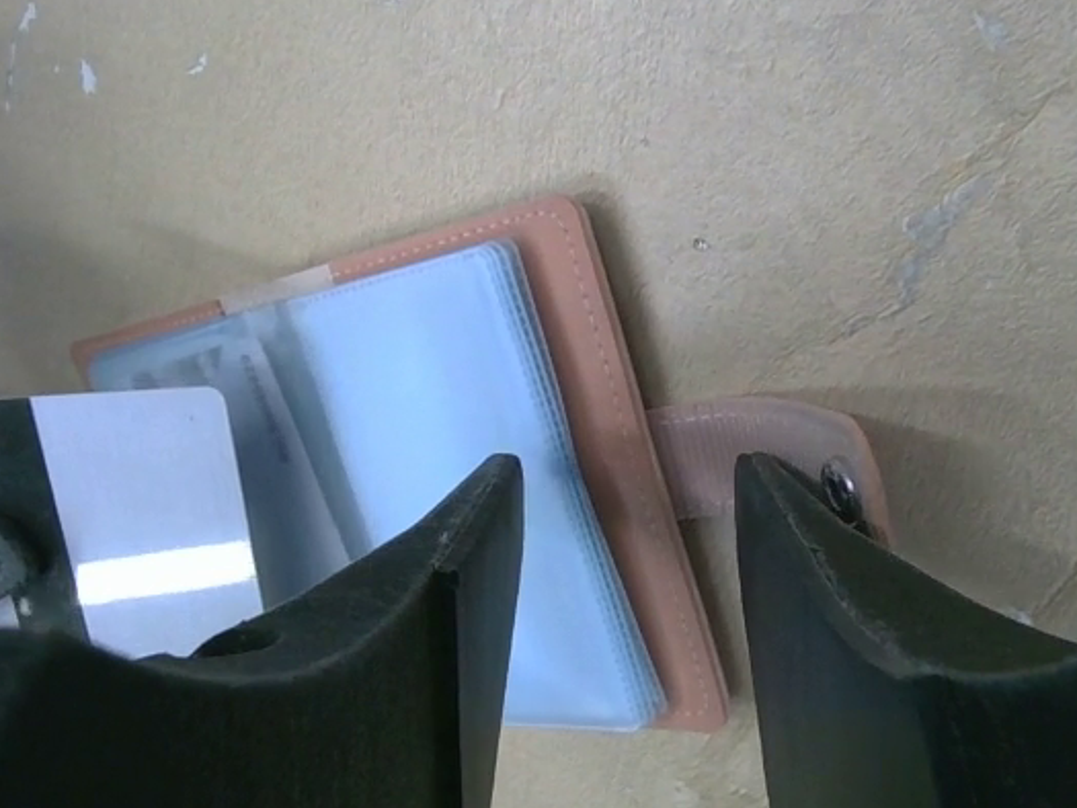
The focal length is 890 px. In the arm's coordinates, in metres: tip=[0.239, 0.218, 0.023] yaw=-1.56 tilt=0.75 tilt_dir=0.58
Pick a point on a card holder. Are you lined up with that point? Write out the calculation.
Card holder: pixel (608, 396)
Going straight down, the gripper lands at: (651, 452)
Error right in the image ≈ -0.008 m
Error up in the image ≈ 0.010 m
Image right, in the arm's axes = (cos(yaw), sin(yaw)) = (cos(-1.56), sin(-1.56)) = (0.011, -1.000)
Image up, in the arm's axes = (-sin(yaw), cos(yaw)) = (1.000, 0.011)
Move = error right × image right + error up × image up = -0.008 × (0.011, -1.000) + 0.010 × (1.000, 0.011) = (0.010, 0.008) m
New position = tip + move = (0.239, 0.218) + (0.010, 0.008) = (0.249, 0.226) m
Length of the move = √(0.010² + 0.008²) = 0.013 m
Lined up (within 0.02 m)? 0.013 < 0.02, so yes
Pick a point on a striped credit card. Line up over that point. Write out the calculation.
Striped credit card: pixel (128, 491)
Going straight down, the gripper lands at: (651, 452)
Error right in the image ≈ -0.097 m
Error up in the image ≈ -0.013 m
Image right, in the arm's axes = (cos(yaw), sin(yaw)) = (cos(-1.56), sin(-1.56)) = (0.011, -1.000)
Image up, in the arm's axes = (-sin(yaw), cos(yaw)) = (1.000, 0.011)
Move = error right × image right + error up × image up = -0.097 × (0.011, -1.000) + (-0.013) × (1.000, 0.011) = (-0.014, 0.097) m
New position = tip + move = (0.239, 0.218) + (-0.014, 0.097) = (0.225, 0.315) m
Length of the move = √((-0.014)² + 0.097²) = 0.098 m
Lined up before moving (within 0.02 m)? 0.098 ≥ 0.02, so no
